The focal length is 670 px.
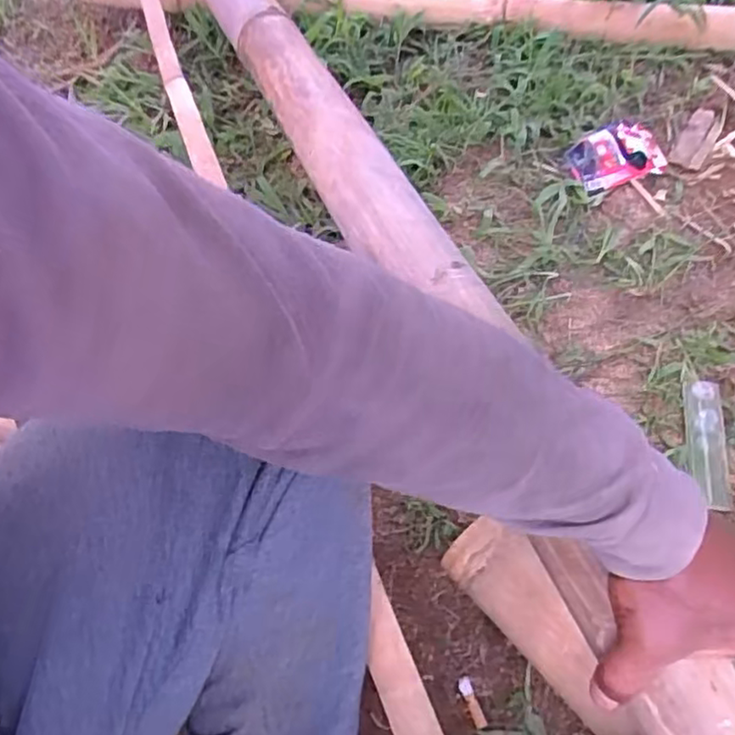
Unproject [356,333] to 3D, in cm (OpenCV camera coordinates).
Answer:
(-0.4, -1.3, 25.3)

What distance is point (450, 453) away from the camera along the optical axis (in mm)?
293

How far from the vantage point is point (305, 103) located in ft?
2.408

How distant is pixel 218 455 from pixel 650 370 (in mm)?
522

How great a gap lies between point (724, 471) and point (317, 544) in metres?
0.447

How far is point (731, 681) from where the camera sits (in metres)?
0.357

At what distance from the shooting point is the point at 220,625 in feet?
1.161

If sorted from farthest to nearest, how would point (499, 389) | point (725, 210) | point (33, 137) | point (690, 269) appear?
1. point (725, 210)
2. point (690, 269)
3. point (499, 389)
4. point (33, 137)

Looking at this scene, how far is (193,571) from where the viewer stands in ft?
1.108

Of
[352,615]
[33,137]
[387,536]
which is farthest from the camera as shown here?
[387,536]

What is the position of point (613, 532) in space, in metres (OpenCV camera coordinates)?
(0.121, 0.081, 0.330)

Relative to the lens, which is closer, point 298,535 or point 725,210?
point 298,535

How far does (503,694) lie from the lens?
553 millimetres

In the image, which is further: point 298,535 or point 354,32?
point 354,32

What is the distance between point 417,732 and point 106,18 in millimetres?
1331

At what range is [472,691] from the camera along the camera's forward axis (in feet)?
1.819

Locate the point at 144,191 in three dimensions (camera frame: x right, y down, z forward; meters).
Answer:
(-0.065, -0.052, 0.196)

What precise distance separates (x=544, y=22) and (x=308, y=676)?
3.385 ft

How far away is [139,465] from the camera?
1.091ft

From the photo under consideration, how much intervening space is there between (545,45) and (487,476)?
0.929 meters

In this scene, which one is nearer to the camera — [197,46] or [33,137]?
[33,137]

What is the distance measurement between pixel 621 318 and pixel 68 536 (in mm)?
623

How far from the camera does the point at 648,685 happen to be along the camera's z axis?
1.221ft
